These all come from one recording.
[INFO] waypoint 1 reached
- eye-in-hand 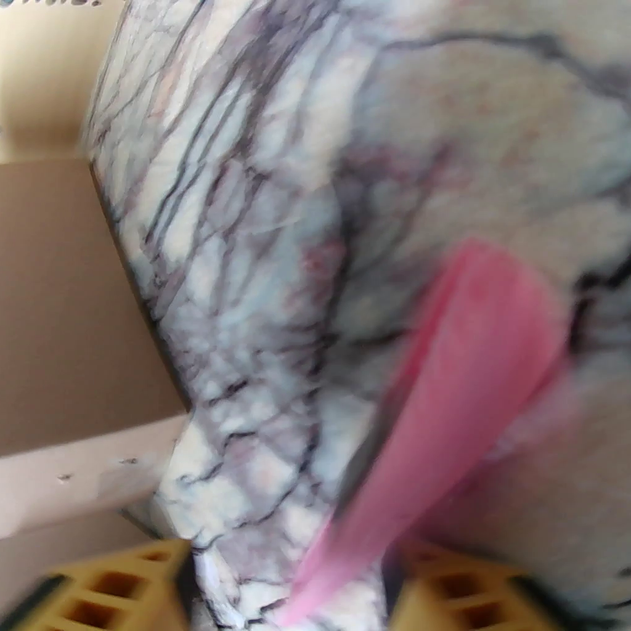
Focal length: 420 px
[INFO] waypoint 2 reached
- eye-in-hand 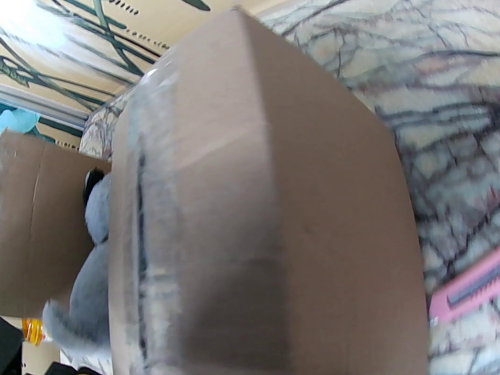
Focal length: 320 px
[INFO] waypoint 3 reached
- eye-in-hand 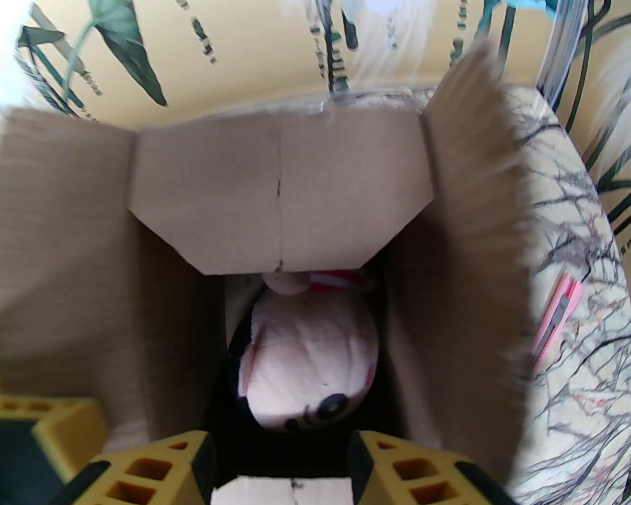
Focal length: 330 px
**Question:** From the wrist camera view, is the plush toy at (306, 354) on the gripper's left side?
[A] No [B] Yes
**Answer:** [A]

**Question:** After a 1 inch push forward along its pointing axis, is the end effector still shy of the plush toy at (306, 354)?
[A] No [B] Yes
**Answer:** [B]

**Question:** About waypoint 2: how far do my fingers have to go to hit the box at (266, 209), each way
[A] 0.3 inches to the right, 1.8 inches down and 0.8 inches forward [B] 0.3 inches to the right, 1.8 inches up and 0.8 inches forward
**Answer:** [B]

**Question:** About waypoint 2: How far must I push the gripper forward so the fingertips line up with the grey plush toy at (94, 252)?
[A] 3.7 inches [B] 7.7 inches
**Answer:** [B]

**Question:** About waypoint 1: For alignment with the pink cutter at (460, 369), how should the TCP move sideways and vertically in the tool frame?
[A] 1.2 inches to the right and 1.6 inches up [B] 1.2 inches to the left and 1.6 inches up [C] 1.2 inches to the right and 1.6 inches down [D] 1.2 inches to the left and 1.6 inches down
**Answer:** [A]

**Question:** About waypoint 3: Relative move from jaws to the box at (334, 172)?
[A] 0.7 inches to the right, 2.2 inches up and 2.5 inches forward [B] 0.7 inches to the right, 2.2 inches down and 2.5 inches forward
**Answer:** [A]

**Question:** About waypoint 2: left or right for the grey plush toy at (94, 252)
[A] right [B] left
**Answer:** [B]

